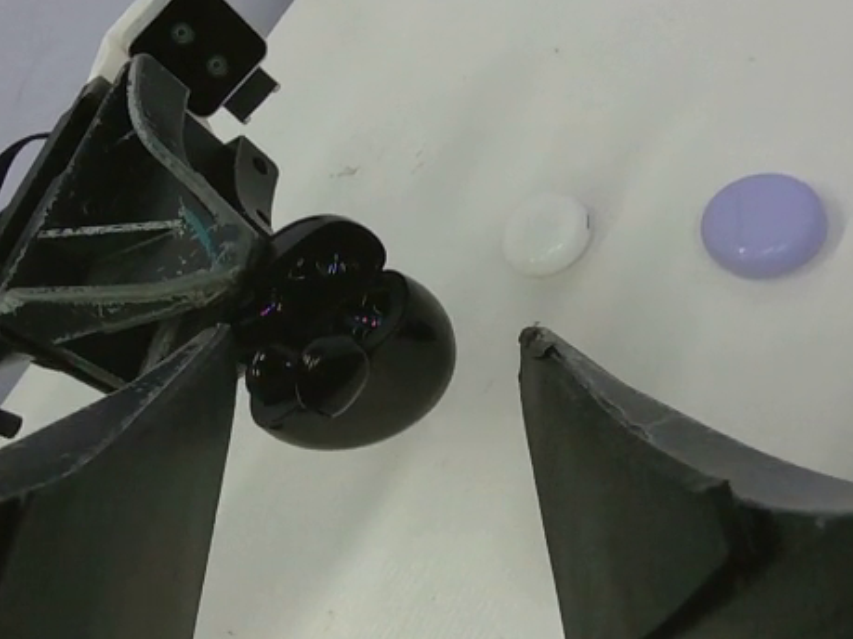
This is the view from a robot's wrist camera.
If the photo were rotated 90 degrees counterclockwise, would the white rounded puck at pixel x=545, y=238 appear below or above the lilac puck at pixel x=764, y=227?
below
To move the lilac puck at pixel x=764, y=227 away from the middle of the image, do I slide it right or left?
right
